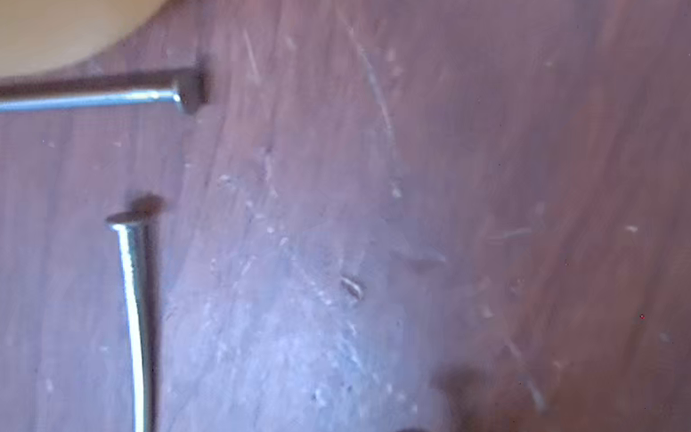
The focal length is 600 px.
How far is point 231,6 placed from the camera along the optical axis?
96mm

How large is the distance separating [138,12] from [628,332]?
85 millimetres

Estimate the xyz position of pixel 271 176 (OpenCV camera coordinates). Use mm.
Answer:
(-11, -6, 99)

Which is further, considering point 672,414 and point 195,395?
point 195,395

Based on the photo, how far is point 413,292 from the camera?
95 millimetres

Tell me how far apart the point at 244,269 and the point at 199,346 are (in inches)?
0.65

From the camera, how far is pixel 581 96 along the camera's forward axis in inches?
3.25

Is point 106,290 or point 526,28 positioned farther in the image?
point 106,290

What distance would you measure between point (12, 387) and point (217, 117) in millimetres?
68

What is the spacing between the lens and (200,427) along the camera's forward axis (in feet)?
0.37

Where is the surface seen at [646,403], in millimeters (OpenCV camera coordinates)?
(47, 27, 87)

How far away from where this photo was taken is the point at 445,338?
9.5cm

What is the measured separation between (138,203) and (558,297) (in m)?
0.07

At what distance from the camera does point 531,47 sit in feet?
0.27

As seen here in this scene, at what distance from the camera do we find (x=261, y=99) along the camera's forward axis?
0.10 m

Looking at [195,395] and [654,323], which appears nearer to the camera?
[654,323]

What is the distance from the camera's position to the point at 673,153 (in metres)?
0.08
